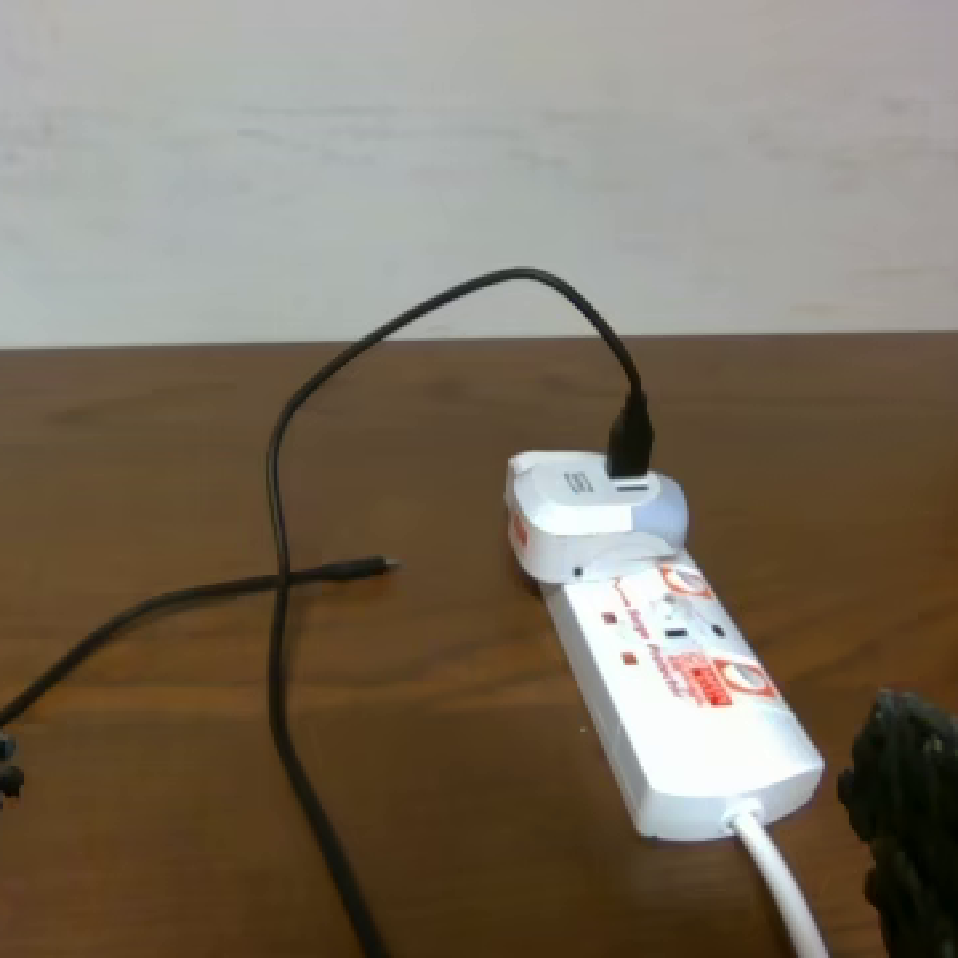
Along the approach vector, what's the offset from the TCP to the black plug at column 634, row 435?
1. 2.5 inches 2. 20.5 inches 3. 10.1 inches 4. 5.0 inches
3. 10.1 inches
In this wrist-cam shot, is the black plug at column 634, row 435 right of the fingers?
1. Yes 2. No
1. Yes
